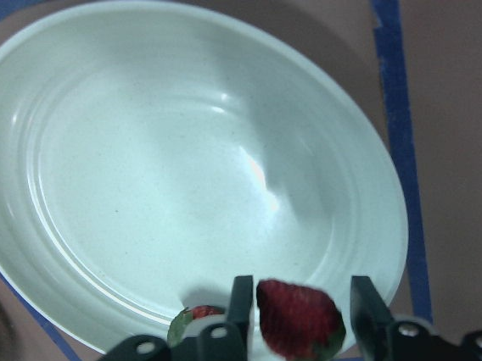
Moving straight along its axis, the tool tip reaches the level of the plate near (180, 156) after 1 inch.
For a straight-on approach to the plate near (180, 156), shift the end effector 2 inches left and 2 inches up.
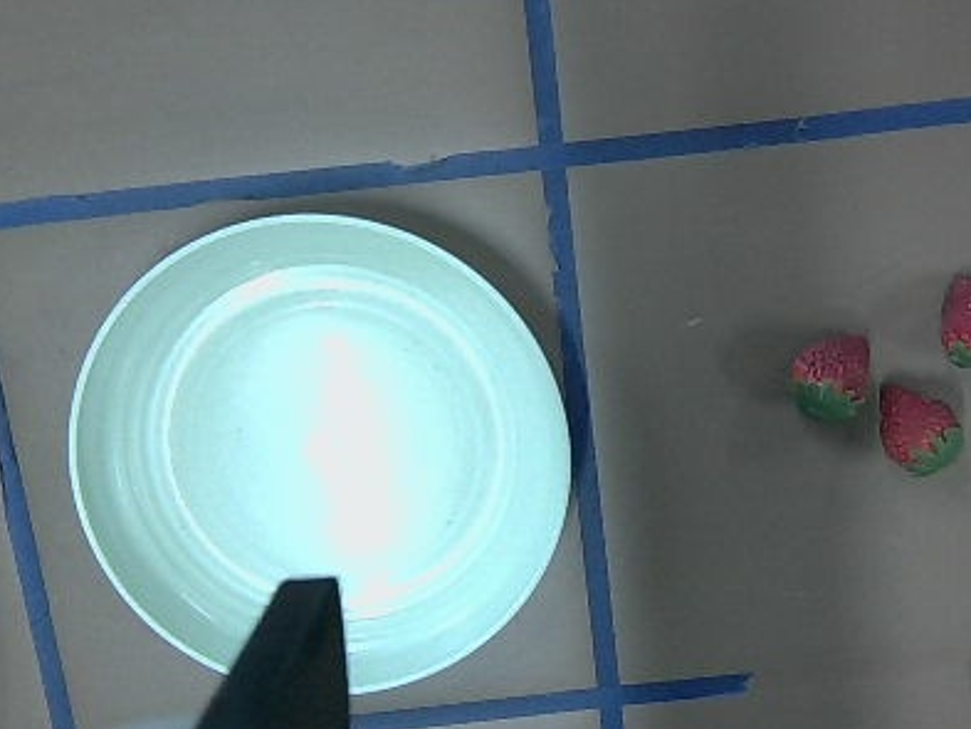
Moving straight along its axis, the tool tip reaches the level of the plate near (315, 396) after 12 inches.
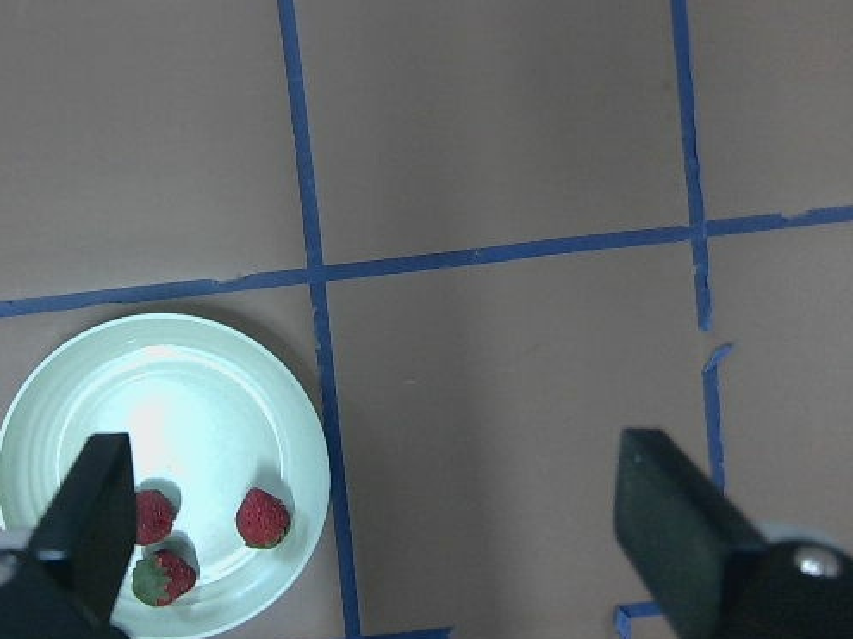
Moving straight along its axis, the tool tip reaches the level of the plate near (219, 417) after 12 inches.
